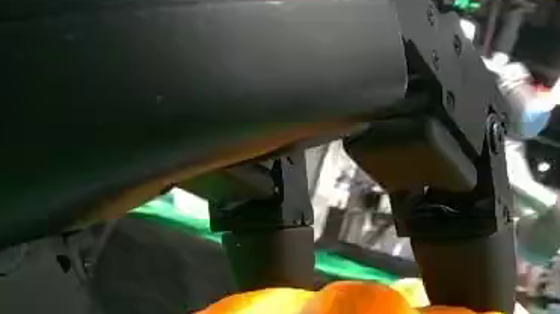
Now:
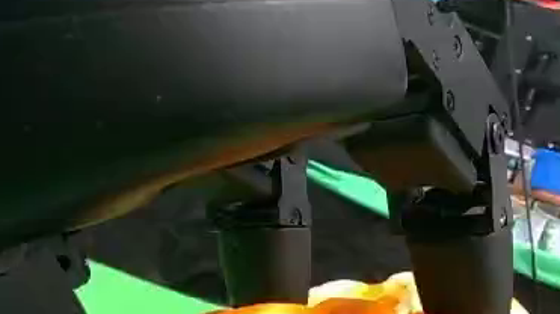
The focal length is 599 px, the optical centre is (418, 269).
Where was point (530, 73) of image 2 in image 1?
out of view
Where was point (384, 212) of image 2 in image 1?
out of view
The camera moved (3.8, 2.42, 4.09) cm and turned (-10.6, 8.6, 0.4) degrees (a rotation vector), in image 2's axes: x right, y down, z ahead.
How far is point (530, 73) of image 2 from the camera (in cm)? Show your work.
In image 1: out of view, so can't triangulate
Depth by eye ≈ 245.5 cm
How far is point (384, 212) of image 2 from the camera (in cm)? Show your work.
In image 1: out of view, so can't triangulate
Depth by eye ≈ 91.8 cm
